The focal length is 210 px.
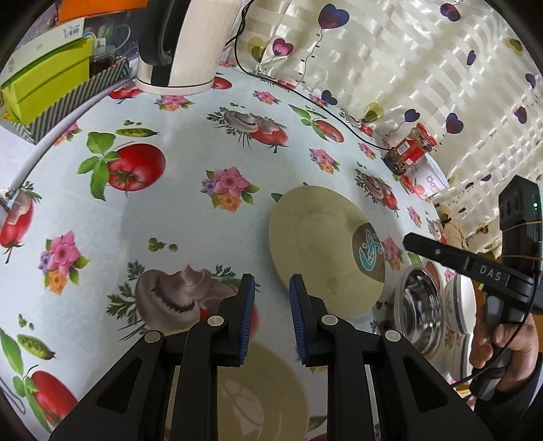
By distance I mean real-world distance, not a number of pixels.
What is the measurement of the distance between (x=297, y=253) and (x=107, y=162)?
21.9 cm

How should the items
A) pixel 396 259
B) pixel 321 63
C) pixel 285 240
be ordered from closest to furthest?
pixel 285 240 → pixel 396 259 → pixel 321 63

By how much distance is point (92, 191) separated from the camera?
0.470 feet

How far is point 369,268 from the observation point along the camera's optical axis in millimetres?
215

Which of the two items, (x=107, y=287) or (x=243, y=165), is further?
(x=243, y=165)

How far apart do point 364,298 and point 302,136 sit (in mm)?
256

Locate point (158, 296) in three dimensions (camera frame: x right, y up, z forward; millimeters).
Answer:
(-84, -52, 137)

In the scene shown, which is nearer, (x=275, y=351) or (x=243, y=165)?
(x=275, y=351)

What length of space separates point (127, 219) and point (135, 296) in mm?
67

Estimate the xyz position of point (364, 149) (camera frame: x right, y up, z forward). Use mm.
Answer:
(209, 175, 407)

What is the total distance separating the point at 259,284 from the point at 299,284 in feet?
0.247

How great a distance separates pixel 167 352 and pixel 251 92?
408 millimetres

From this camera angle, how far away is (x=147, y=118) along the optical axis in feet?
0.681

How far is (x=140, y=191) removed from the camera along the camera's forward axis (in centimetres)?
16.6

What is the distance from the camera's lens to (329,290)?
0.190 meters

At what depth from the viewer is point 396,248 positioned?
0.281m

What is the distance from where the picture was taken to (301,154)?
28.7 cm

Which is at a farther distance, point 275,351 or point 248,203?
point 248,203

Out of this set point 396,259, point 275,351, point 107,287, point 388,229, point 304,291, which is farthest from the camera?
point 388,229

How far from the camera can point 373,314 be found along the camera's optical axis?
0.206 meters

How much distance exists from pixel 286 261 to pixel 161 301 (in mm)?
110

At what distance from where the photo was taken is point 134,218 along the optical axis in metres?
0.154

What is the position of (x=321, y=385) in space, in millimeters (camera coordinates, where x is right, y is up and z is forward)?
(47, -144, 148)
